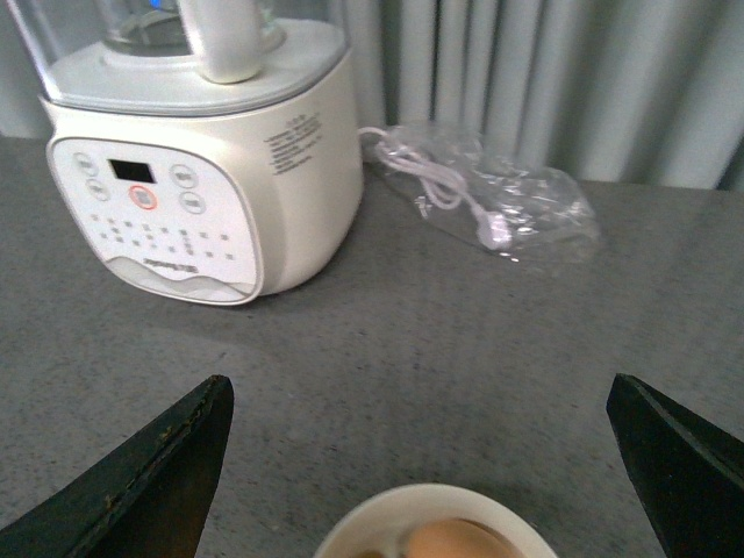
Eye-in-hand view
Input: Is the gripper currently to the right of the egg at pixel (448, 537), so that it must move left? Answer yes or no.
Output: No
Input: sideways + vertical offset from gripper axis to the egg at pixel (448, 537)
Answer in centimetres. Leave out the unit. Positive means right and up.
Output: (2.6, -13.6)
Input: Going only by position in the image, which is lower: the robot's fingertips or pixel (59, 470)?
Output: Pixel (59, 470)
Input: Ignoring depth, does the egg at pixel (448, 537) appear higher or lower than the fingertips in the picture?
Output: Lower
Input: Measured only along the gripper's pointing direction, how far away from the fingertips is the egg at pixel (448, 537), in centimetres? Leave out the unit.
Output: 4.9
